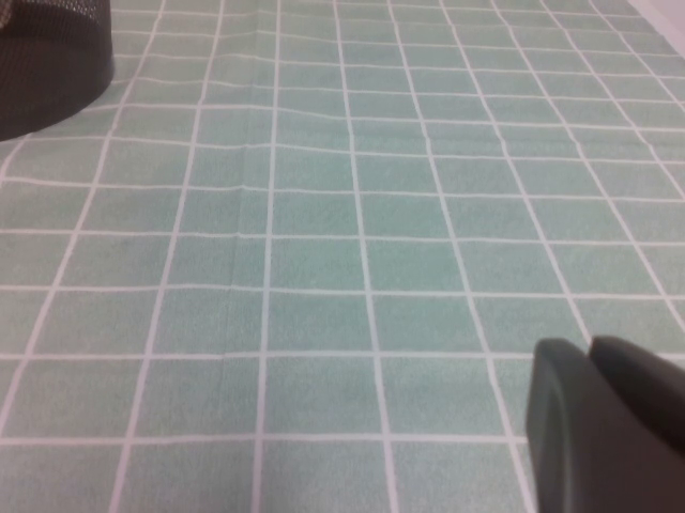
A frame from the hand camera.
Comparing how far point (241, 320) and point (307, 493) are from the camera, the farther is point (241, 320).
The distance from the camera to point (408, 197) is 43.8 cm.
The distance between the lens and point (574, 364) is 10.0 cm.
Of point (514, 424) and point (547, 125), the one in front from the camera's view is point (514, 424).
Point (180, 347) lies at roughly 31.6 cm from the camera.
